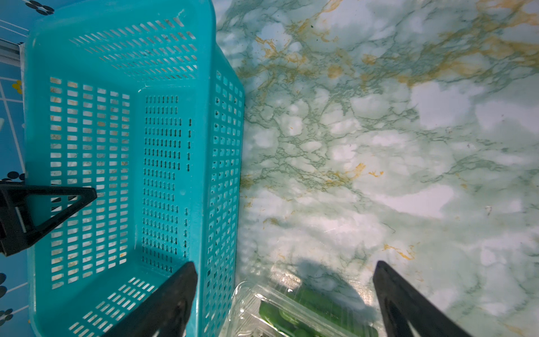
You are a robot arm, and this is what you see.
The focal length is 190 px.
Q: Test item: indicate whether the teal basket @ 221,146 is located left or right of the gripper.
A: Left!
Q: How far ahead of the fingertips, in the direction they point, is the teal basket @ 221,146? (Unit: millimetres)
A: Around 101 millimetres to go.
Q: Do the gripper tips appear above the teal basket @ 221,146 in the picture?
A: No.
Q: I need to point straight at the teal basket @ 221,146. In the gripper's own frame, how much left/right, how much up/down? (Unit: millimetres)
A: It's 54 millimetres left and 25 millimetres up in the gripper's frame.
